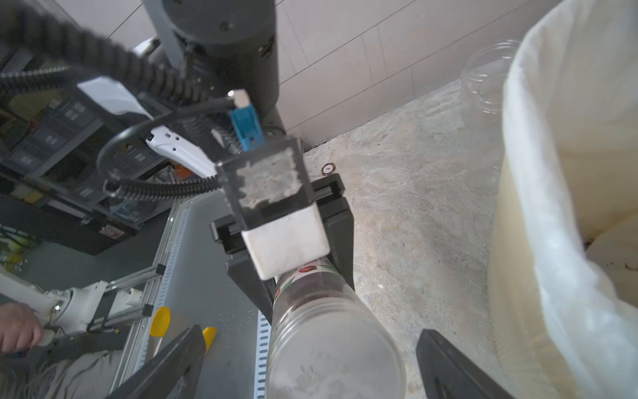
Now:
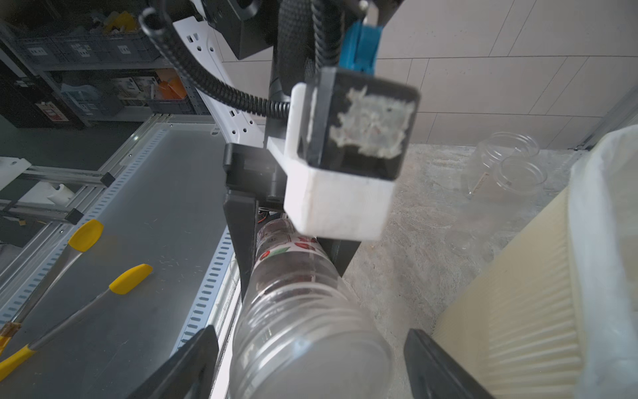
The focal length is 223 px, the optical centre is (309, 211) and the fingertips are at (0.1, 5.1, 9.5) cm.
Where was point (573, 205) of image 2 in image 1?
[506, 124]
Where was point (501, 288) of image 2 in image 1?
[510, 220]
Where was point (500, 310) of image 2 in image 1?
[515, 243]
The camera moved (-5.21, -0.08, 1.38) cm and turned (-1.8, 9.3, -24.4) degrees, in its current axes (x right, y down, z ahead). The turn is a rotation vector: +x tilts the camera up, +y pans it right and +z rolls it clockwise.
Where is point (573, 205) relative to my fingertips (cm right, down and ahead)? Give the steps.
In image 1: (506, 124)
Lens distortion: small
Without the rotation = (506, 124) rotated by (1.8, -9.3, 24.4) degrees = (467, 199)
Disparity in x = 467 - 573 = -106 px
Pixels from centre = 467 - 309 = 158 px
Depth = (focal length * move right - pixels from centre * move ahead) / disparity = (223 * (-5.21) - 158 * 1.38) / (-106) = (-1161.83 - 218.04) / (-106) = -1379.87 / (-106) = 13.0 cm
Right of the camera = (x - centre x) * depth / focal length = (573 - 309) * 13.0 / 223 = 15.4 cm
Down from the camera = (y - centre y) * depth / focal length = (205 - 211) * 13.0 / 223 = -0.3 cm
From the fingertips = (right, down, depth) - fingertips = (15.4, -0.3, 13.0) - (0.1, 5.1, 9.5) = (15.3, -5.4, 3.5) cm
Between the fingers? no
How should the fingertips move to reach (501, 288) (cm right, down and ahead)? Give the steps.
In image 1: (510, 220)
Lens distortion: small
Without the rotation = (510, 220) rotated by (1.8, -9.3, 24.4) degrees = (435, 278)
Disparity in x = 435 - 501 = -66 px
Pixels from centre = 435 - 309 = 126 px
Depth = (focal length * move right - pixels from centre * move ahead) / disparity = (223 * (-5.21) - 126 * 1.38) / (-66) = (-1161.83 - 173.88) / (-66) = -1335.71 / (-66) = 20.2 cm
Right of the camera ~ 17.5 cm
Down from the camera ~ 6.5 cm
From the fingertips = (right, down, depth) - fingertips = (17.5, 6.5, 20.2) - (0.1, 5.1, 9.5) = (17.4, 1.4, 10.7) cm
Between the fingers? no
